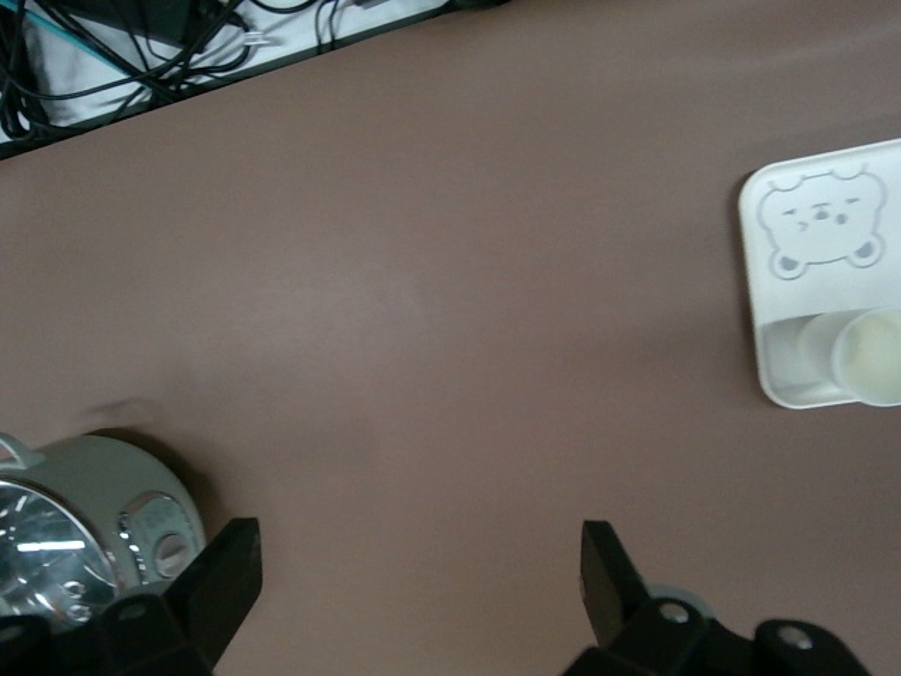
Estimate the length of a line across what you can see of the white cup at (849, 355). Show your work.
Actual size ≈ 6.6 cm
Edge pixels: (849, 311), (849, 395)
Size in the image = 395 − 311 = 84 px
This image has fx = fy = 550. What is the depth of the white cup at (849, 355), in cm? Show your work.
Distance from the camera = focal length × actual size ÷ size in the image = 550 × 6.6 ÷ 84 = 43.2 cm
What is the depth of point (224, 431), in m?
0.598
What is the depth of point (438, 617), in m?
0.586
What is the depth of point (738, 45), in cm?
47.5
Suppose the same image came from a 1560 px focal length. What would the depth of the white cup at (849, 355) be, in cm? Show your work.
Distance from the camera = focal length × actual size ÷ size in the image = 1560 × 6.6 ÷ 84 = 122.6 cm
